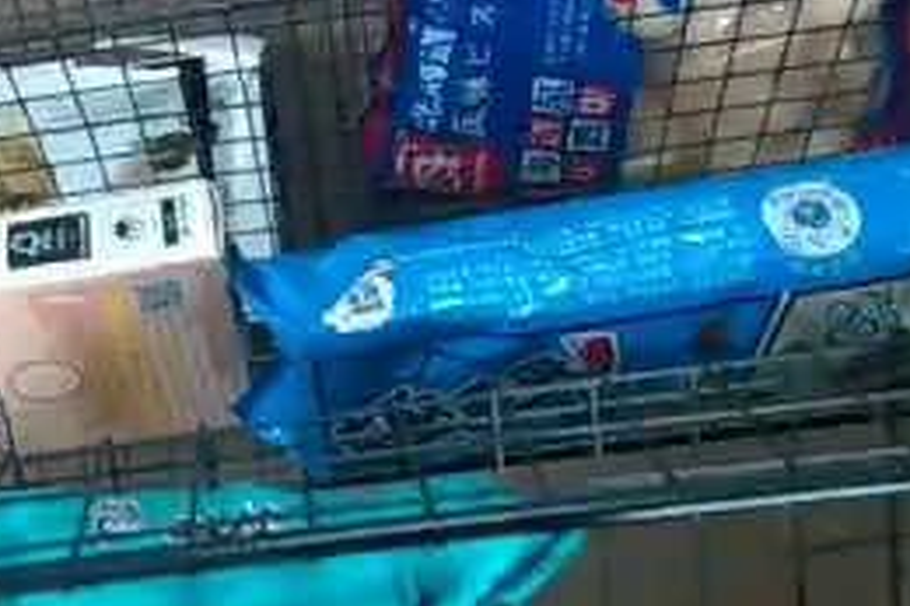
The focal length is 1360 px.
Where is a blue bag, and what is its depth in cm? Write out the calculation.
Location: (397, 327)
Edge pixels: (696, 181), (734, 359)
Span in pixels = √((734 − 696)² + (359 − 181)²) = 182 px
True span ≈ 4.4 cm
Distance = focal length × true span / span in pixels = 1360 × 4.4 / 182 = 32.9 cm
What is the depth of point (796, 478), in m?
0.14
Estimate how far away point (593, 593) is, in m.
0.56
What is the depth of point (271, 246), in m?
0.48
